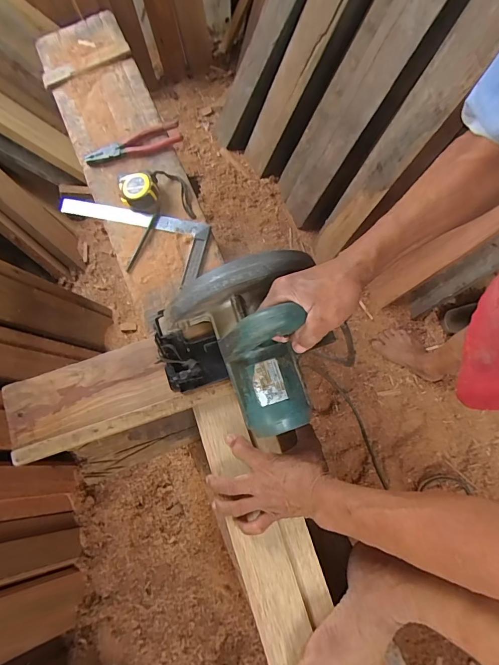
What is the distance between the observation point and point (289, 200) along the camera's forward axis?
125.9 centimetres

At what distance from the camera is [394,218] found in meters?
0.40

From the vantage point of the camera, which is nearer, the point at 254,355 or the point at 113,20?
the point at 254,355

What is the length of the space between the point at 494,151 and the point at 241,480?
0.47m

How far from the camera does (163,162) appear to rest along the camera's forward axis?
0.71 m

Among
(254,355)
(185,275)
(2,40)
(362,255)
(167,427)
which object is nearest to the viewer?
(362,255)

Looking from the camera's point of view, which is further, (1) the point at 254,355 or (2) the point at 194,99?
(2) the point at 194,99

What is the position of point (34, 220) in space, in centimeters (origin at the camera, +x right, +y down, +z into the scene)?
(-58.9, -30.8, 102.1)

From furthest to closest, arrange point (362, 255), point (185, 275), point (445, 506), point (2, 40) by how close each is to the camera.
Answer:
1. point (2, 40)
2. point (185, 275)
3. point (362, 255)
4. point (445, 506)

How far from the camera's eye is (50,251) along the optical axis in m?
1.04

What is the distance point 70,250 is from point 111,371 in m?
0.70

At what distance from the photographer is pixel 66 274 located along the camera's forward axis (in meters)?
1.07

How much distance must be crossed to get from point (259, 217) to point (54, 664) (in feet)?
4.09

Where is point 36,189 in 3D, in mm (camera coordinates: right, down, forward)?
(-602, -405, 1050)

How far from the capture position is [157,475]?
83.2 cm

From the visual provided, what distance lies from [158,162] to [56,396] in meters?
0.46

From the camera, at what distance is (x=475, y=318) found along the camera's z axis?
75.1 centimetres

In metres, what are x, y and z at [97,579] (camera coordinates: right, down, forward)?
(-0.316, 0.516, 0.775)

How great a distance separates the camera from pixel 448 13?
2.232 feet

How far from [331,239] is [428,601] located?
94.0cm

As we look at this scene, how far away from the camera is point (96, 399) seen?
1.770 feet

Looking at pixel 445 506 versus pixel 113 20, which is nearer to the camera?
pixel 445 506

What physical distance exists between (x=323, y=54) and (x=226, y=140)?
41.4cm
